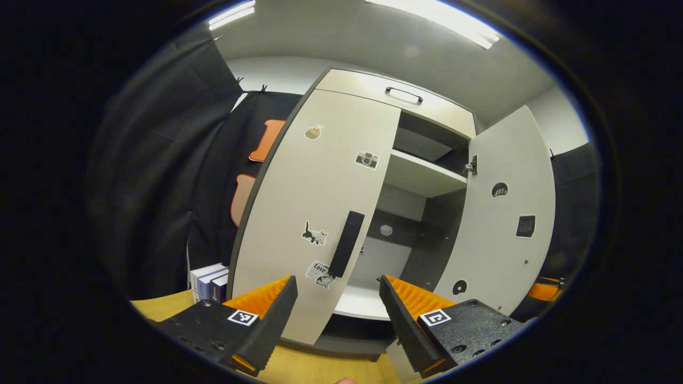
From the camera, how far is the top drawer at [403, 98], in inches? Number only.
16.3
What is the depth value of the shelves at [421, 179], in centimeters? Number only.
47.6
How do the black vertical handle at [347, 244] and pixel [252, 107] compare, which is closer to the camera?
black vertical handle at [347, 244]
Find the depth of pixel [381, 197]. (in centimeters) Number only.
66.4
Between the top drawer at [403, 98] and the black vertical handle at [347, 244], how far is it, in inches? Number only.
19.0
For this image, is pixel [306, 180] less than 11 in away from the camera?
no
